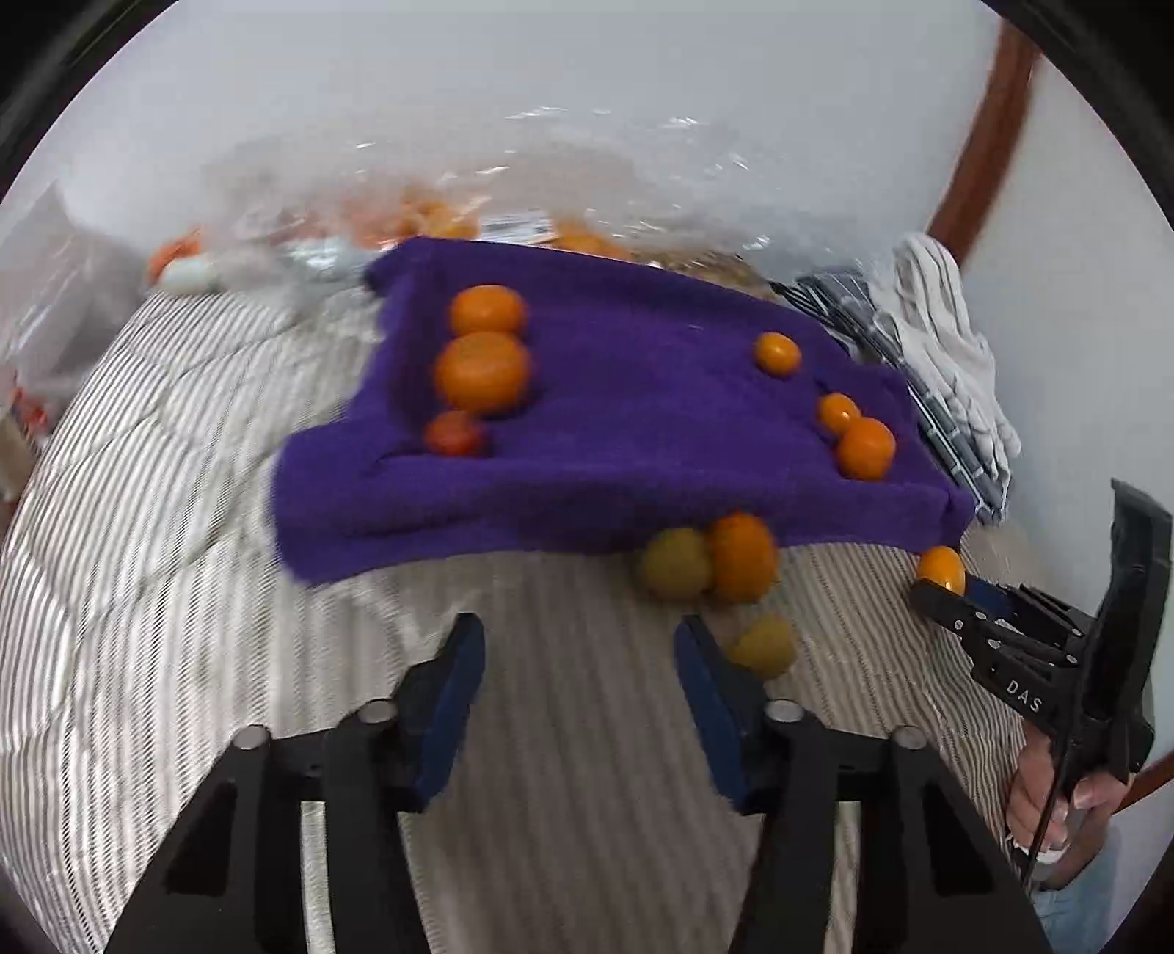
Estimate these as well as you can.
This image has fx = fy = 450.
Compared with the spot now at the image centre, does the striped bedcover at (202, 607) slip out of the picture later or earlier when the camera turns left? Later.
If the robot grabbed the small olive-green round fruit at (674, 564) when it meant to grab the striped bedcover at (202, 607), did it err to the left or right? Right.
